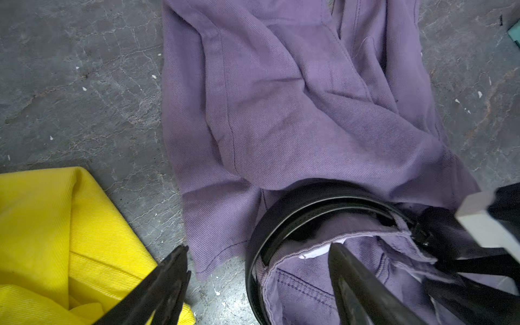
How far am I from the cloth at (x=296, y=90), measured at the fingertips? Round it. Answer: I'd put it at 14cm.
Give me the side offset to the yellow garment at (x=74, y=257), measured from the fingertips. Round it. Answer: 18cm left, more or less.
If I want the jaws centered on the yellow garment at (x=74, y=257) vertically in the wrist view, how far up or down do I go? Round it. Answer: Jog 7cm down.
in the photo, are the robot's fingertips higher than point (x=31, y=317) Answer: Yes.
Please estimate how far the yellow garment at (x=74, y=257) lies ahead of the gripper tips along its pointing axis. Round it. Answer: 5cm forward.
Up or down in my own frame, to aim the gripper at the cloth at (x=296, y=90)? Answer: Move the gripper up.
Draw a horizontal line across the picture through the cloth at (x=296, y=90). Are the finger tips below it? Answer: Yes.
